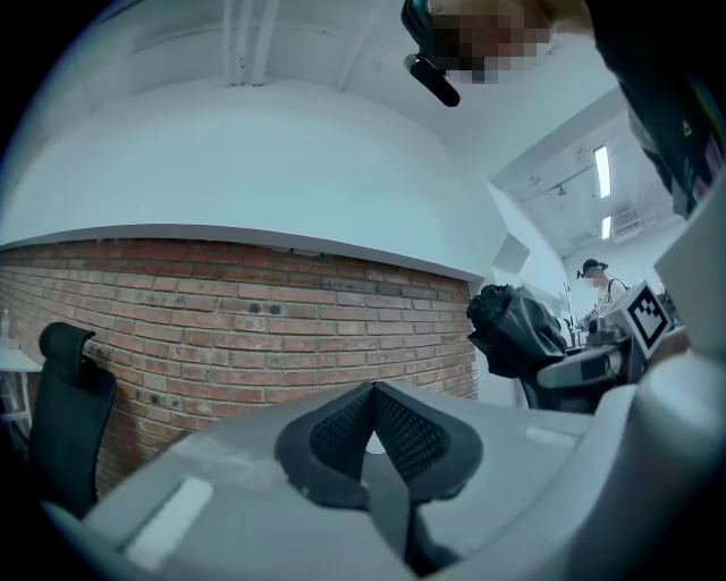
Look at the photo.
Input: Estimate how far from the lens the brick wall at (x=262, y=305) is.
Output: 53.1 centimeters
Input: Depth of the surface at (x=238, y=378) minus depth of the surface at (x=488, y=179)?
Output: -44.9 centimeters
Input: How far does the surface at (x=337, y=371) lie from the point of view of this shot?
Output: 57.3 centimeters
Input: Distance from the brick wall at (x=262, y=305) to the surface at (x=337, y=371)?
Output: 34.7 centimeters
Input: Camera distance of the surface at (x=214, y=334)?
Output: 44.5 centimeters
